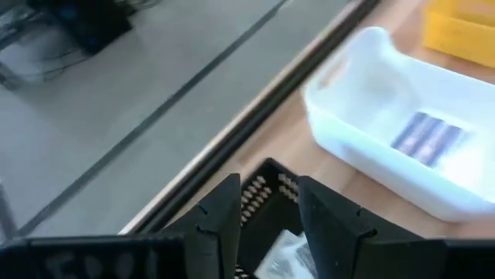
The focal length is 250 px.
Input: Moving a pointer rightward across the image, is the white packet located at (x=285, y=252) reached after the blue-striped packet located at (x=429, y=139)?
[A] yes [B] no
Output: [B]
Input: To have a horizontal scan of the image reach the white packet located at (x=285, y=252) only after the blue-striped packet located at (x=429, y=139), should it begin at the left or right edge?
[A] left [B] right
Output: [B]
Input: Scanning this photo from bottom to top, which do you reach first, the blue-striped packet located at (x=429, y=139) or the white packet located at (x=285, y=252)?
[A] the white packet [B] the blue-striped packet
Output: [A]
